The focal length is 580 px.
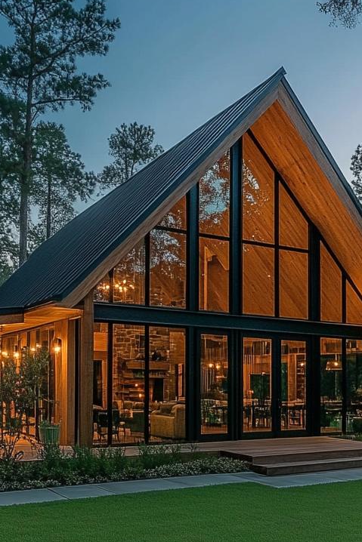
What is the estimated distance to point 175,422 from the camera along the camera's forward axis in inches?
483

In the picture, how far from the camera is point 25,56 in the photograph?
25838 millimetres

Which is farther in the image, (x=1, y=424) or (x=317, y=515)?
(x=1, y=424)

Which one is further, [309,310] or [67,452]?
[309,310]

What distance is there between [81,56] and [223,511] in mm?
23095

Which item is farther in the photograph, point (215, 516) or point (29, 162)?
point (29, 162)

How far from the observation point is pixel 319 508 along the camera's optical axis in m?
7.10

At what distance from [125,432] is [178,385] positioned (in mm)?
1589

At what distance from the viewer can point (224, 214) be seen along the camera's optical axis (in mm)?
13919

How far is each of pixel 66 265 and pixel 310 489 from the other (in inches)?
314

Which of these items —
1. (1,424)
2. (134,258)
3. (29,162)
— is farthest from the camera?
(29,162)

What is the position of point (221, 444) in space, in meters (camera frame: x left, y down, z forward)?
(-0.90, 3.83, 12.41)

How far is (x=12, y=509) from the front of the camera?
7.03m

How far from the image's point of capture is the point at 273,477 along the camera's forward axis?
32.1 feet

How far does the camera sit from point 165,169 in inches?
583

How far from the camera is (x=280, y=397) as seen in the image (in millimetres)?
13779

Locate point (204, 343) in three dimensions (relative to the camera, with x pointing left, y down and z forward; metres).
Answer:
(-0.53, 1.64, 12.98)

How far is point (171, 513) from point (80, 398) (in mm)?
4779

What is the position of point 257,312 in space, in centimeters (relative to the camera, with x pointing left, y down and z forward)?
(-183, 103, 1386)

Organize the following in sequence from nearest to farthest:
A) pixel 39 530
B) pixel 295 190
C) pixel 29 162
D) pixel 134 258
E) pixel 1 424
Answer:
pixel 39 530
pixel 1 424
pixel 134 258
pixel 295 190
pixel 29 162

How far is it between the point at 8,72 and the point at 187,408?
18882 millimetres

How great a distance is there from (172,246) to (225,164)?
2522 mm

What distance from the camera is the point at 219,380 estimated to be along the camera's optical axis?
13.0 metres
